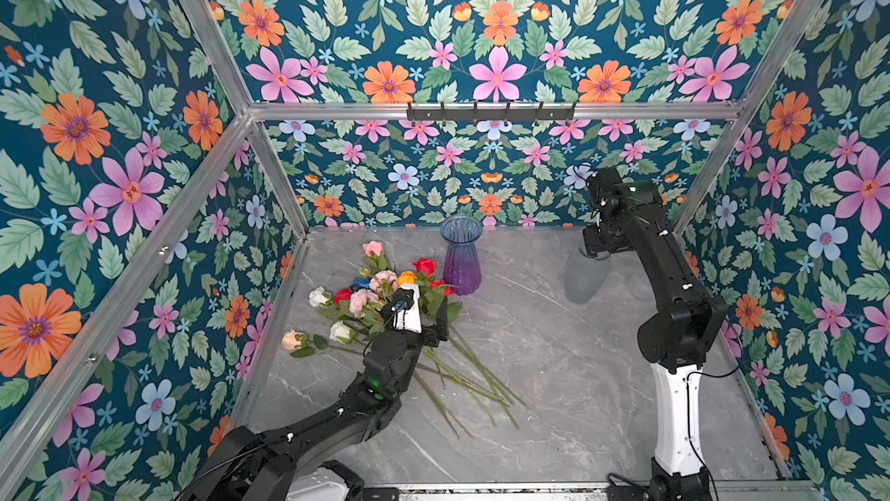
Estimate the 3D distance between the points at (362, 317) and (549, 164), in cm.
64.8
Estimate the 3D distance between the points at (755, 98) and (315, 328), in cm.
119.3
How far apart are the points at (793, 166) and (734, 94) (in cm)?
23.2
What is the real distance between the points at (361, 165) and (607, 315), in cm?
78.1
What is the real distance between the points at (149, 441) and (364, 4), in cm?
90.4
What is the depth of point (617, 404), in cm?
88.1
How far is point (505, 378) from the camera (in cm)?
92.0
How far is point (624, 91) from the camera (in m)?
0.92
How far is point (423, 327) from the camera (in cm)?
72.3
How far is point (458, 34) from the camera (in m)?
0.82
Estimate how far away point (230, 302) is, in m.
0.92
